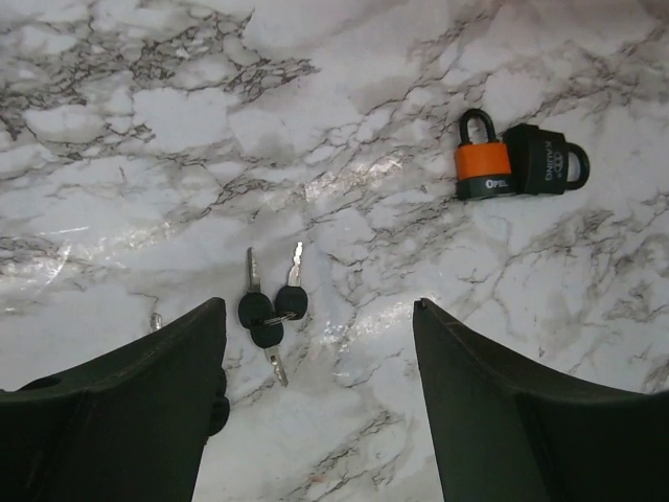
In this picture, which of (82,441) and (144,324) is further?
(144,324)

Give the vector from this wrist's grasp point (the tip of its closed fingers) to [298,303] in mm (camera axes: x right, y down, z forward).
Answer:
(-20, 14, 133)

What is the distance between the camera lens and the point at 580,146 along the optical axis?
0.36 m

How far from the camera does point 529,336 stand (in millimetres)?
357

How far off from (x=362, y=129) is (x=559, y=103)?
0.20 metres

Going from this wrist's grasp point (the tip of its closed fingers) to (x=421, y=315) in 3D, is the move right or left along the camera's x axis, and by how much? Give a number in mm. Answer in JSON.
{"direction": "right", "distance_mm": 34}

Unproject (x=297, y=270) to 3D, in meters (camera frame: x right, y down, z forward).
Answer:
(-0.028, 0.010, 0.288)

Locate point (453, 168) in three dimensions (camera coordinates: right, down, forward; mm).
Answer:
(93, -70, 330)

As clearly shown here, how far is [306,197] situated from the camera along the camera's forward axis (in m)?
0.29

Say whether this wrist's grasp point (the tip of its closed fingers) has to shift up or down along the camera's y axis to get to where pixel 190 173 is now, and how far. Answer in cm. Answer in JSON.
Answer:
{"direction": "up", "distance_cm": 7.3}

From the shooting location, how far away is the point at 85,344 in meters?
0.25

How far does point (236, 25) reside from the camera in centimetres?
27.4

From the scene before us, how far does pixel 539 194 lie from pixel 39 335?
0.37 meters

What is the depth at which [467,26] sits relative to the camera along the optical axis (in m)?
0.33

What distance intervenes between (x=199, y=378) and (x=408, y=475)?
0.860 feet

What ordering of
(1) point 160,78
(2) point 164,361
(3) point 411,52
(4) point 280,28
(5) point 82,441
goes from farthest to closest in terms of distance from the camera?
(3) point 411,52 > (4) point 280,28 > (1) point 160,78 > (2) point 164,361 > (5) point 82,441

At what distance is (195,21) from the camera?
0.27 m

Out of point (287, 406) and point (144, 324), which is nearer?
point (144, 324)

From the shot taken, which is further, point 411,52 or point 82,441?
point 411,52

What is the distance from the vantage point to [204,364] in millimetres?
124

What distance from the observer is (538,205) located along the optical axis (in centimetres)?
35.9

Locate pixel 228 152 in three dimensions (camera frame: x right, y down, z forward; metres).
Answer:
(-0.073, -0.069, 0.273)

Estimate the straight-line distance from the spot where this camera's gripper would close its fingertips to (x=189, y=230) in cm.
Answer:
15.1

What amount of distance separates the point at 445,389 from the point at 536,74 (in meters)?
0.35

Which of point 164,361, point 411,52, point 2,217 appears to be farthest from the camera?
point 411,52

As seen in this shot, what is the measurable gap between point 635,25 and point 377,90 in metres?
0.29

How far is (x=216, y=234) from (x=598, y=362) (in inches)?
14.37
